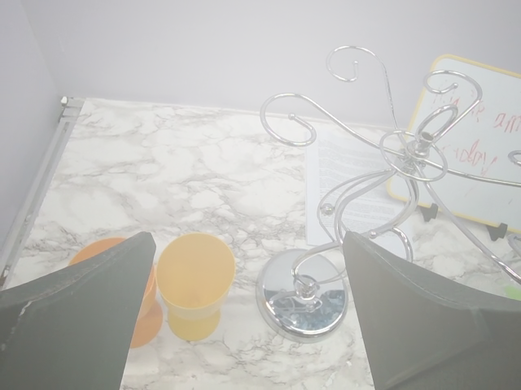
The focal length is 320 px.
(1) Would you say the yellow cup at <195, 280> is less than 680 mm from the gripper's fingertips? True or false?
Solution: true
